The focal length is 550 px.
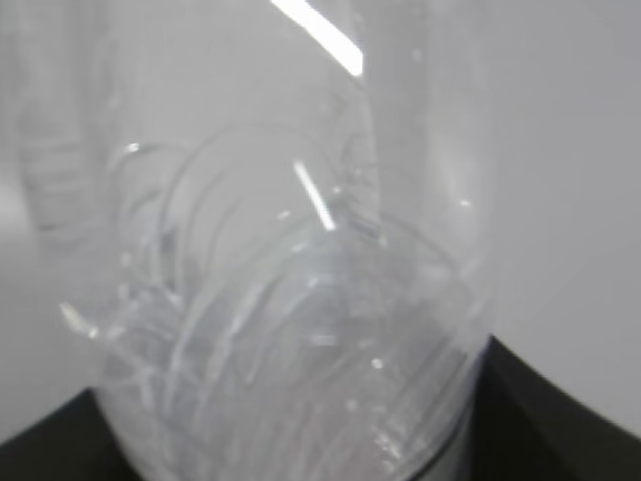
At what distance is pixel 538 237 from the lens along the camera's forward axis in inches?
12.68

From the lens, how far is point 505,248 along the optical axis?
0.328 m

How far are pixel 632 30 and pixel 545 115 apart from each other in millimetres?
65

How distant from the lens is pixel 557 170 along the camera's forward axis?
0.322 metres

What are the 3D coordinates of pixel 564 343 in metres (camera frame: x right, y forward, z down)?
(0.137, 0.311, 0.057)

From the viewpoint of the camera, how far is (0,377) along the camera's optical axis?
0.217 meters

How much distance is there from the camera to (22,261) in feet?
0.721

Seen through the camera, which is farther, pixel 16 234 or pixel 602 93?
pixel 602 93

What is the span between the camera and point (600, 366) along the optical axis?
0.303 meters

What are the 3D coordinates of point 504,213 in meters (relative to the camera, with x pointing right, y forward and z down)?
(0.111, 0.330, -0.016)

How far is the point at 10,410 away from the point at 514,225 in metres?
0.272

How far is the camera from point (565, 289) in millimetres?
314

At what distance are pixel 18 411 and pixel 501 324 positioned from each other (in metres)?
0.250

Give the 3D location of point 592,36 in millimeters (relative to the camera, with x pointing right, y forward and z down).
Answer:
(160, 321, -120)

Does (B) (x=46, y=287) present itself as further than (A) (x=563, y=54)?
No

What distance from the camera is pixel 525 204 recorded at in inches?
12.84

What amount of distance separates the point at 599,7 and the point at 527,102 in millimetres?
67

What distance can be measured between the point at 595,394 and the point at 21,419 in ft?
0.925

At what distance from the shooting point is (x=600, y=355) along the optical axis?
0.304m

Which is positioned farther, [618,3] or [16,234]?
[618,3]
